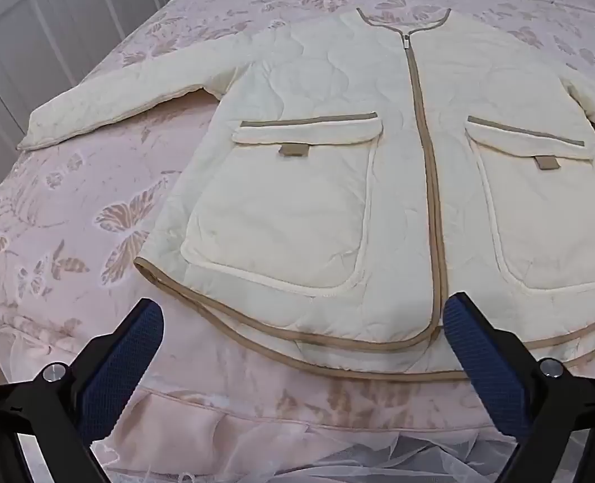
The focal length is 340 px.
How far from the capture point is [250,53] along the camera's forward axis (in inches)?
17.59

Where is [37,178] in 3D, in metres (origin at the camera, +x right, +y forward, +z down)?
(-0.397, 0.408, -0.081)

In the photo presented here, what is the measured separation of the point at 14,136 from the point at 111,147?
914 mm

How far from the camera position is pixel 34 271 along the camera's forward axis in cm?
31.4

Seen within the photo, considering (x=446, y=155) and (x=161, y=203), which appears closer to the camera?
(x=446, y=155)

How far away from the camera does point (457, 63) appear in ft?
1.244

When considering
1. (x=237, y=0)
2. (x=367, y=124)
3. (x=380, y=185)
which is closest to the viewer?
(x=380, y=185)

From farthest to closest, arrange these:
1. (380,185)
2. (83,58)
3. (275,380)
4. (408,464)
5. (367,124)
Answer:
(83,58) > (367,124) > (380,185) > (275,380) > (408,464)

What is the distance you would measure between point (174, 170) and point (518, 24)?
0.736 meters

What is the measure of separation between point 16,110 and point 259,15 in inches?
38.18

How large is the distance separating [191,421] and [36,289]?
0.241 m

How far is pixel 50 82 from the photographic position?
976 mm

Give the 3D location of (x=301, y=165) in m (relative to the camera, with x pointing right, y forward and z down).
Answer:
(0.003, 0.304, -0.068)

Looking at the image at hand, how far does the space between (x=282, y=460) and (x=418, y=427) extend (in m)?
0.096

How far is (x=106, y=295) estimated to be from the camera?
0.294m

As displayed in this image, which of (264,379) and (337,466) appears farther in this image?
(264,379)

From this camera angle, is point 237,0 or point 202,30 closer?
point 202,30

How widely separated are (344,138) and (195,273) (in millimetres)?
182

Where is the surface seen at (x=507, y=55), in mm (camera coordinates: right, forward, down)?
(308, 376, -259)

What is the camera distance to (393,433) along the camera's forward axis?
20.7 centimetres

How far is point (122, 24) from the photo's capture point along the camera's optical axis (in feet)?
4.138

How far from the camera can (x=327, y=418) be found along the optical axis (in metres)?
0.217

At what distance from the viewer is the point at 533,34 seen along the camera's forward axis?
485mm
